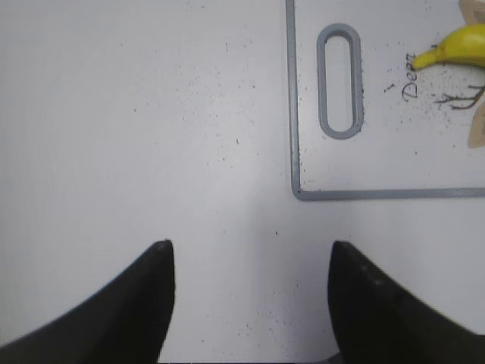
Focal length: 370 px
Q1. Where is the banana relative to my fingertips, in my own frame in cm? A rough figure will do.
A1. right: 19 / up: 6 / forward: 24

